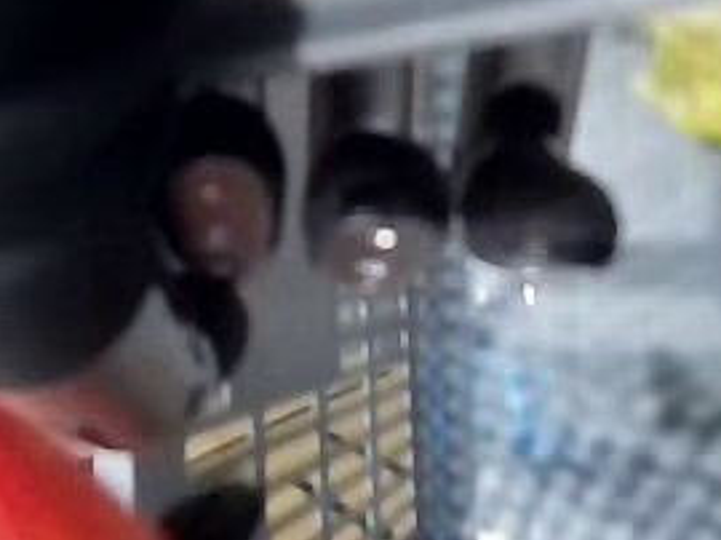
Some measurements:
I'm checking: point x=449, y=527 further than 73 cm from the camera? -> No
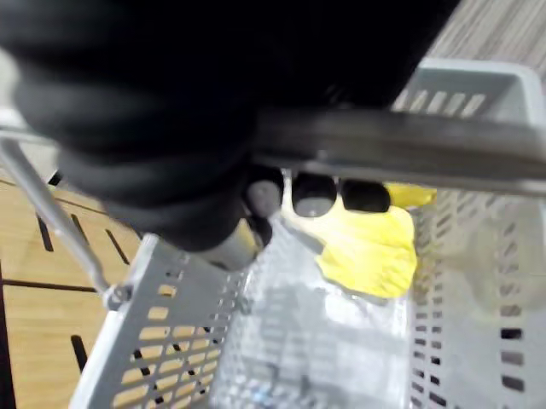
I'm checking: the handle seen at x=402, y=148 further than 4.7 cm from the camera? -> Yes
